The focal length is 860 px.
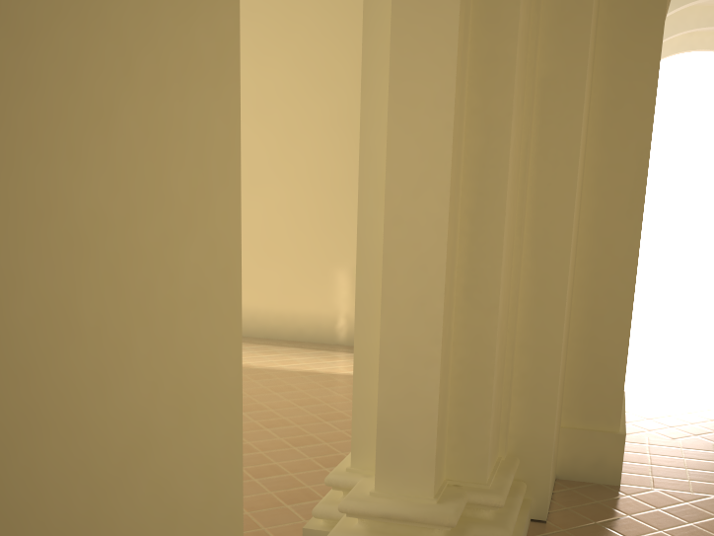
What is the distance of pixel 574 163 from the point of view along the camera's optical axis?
18.0 feet

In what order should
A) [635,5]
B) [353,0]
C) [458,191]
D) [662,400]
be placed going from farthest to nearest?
1. [353,0]
2. [662,400]
3. [635,5]
4. [458,191]

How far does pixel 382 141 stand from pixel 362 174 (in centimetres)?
21

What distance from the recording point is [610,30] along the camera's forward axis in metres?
6.30

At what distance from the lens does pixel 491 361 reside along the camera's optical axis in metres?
4.97

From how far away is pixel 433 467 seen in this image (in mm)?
4758

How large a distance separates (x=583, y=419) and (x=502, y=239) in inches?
92.0

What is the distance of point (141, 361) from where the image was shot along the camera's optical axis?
502 mm

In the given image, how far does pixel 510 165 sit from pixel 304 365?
604cm

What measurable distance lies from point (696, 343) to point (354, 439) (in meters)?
9.24

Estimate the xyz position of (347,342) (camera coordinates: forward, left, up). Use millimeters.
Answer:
(11839, 129, -1011)

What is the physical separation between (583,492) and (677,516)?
0.73 m

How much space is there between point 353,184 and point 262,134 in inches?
54.8

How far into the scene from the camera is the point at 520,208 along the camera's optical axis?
5.40 m

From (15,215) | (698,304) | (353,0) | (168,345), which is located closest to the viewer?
(15,215)

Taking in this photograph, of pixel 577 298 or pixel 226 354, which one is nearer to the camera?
pixel 226 354

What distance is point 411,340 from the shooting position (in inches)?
186

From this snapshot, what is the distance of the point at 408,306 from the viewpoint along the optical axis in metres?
4.72

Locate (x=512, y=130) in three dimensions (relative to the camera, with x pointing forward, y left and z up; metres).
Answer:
(4.87, -0.85, 0.74)

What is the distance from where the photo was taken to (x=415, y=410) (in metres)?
4.76

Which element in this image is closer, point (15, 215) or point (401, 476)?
point (15, 215)

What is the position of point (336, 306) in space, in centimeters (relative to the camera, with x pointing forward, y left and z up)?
(1184, 27, -53)
